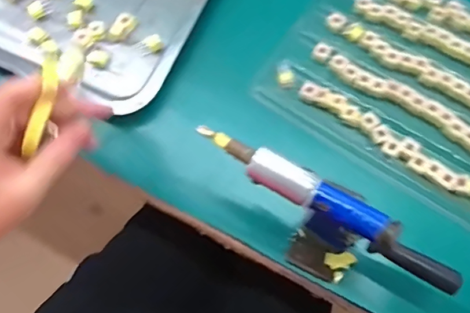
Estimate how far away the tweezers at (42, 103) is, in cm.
31.0
